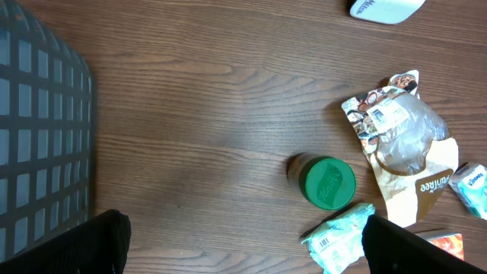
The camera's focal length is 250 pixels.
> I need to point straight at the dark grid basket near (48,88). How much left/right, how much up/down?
Shift 17.7 cm to the left and 1.5 cm up.
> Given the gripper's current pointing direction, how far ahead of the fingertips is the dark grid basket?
14.7 cm or so.
